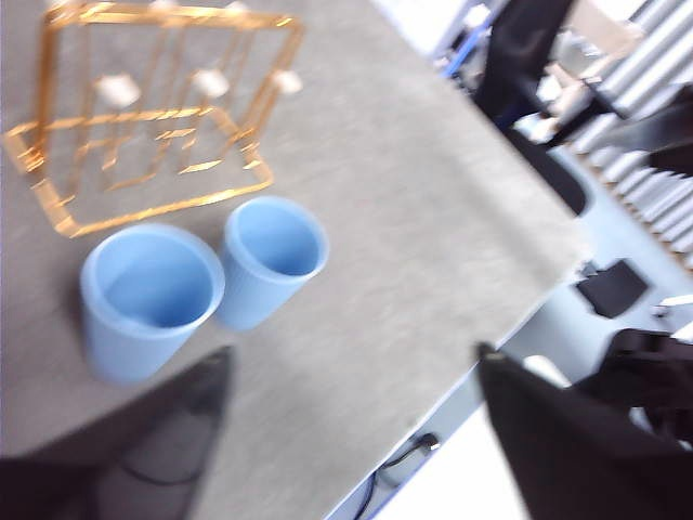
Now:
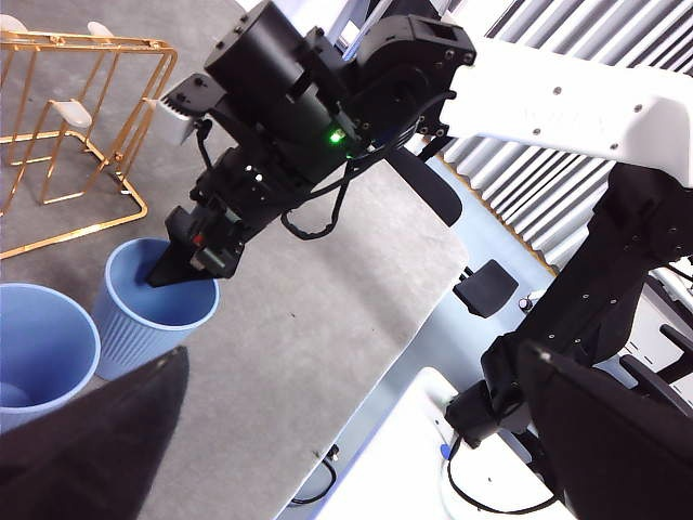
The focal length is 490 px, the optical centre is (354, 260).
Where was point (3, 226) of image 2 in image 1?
[153, 188]
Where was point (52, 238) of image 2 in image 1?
[192, 200]
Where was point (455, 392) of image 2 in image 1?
[567, 382]
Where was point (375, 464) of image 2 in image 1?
[469, 442]
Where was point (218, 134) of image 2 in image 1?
[339, 112]
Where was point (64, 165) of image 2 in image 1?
[204, 137]
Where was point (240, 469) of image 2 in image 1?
[337, 423]
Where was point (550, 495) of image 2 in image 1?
hidden
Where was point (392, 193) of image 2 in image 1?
[511, 175]
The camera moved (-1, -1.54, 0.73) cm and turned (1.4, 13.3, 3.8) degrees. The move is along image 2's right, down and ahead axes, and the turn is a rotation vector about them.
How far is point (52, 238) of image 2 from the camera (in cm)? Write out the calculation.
In image 1: (192, 200)
Lens distortion: small
Corrected for the turn = (192, 200) rotated by (-1.4, -13.3, -3.8) degrees = (49, 222)
Disparity in y = 222 - 238 = -16 px
Pixels from centre = 222 - 260 = -38 px
Depth = (focal length * move down - pixels from centre * move ahead) / disparity = (490 * (-1.54) - (-38) * 0.73) / (-16) = (-754.6 - (-27.74)) / (-16) = -726.86 / (-16) = 45.4 cm
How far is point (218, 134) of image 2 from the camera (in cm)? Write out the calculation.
In image 1: (339, 112)
Lens distortion: small
Corrected for the turn = (339, 112) rotated by (-1.4, -13.3, -3.8) degrees = (213, 125)
Disparity in y = 125 - 134 = -9 px, too small to triangulate
Depth: about 72.0 cm
